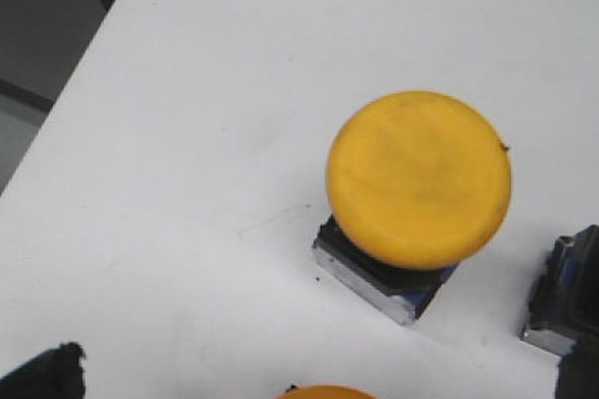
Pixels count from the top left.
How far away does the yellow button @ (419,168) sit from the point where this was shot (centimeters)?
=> Its depth is about 13.4 cm.
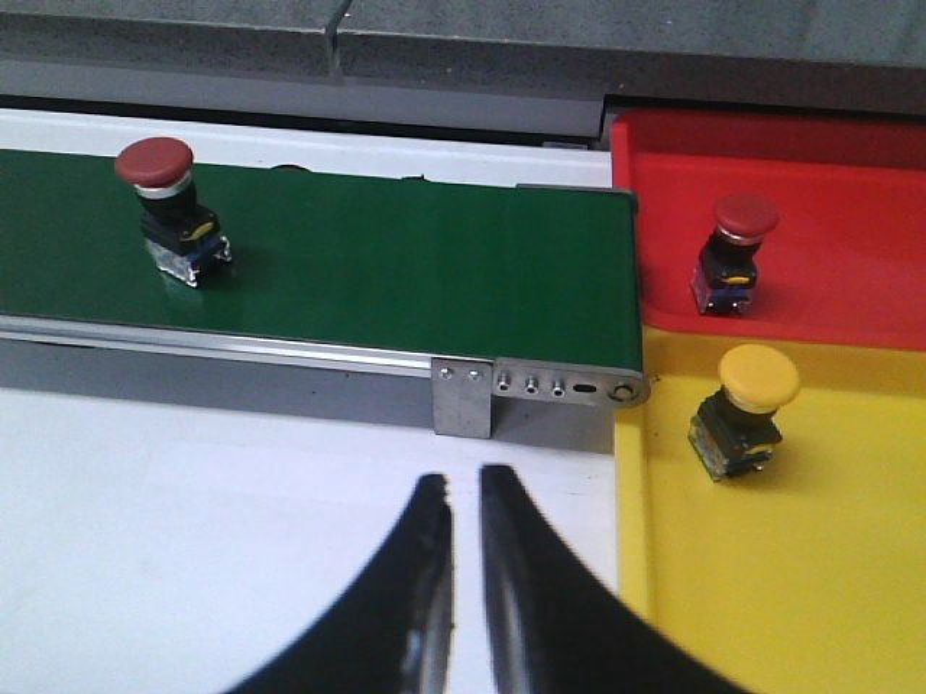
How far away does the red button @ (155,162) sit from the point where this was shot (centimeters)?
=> Its depth is about 36.9 cm.
